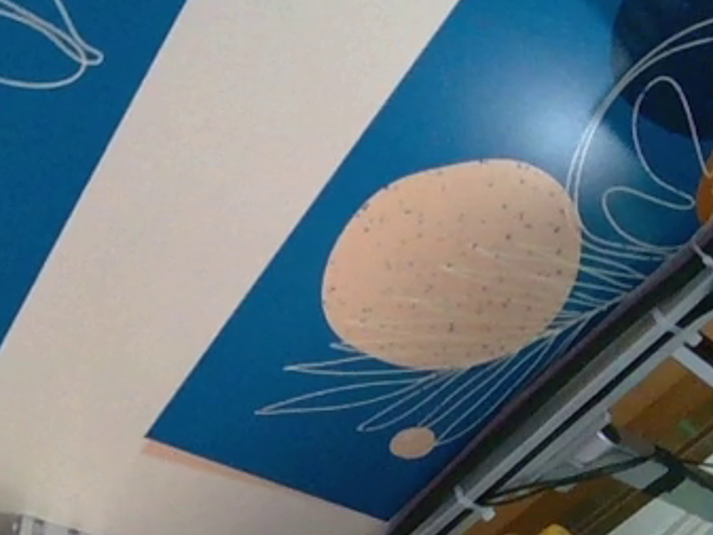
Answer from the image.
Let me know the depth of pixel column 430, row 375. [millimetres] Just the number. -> 605
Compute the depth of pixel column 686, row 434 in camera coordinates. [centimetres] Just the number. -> 71.6
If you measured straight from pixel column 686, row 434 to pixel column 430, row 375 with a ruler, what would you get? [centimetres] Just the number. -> 25.5
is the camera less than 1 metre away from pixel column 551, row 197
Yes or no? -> yes
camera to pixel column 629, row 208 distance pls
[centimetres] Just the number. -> 55.1
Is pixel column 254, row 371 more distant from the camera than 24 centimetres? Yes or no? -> yes
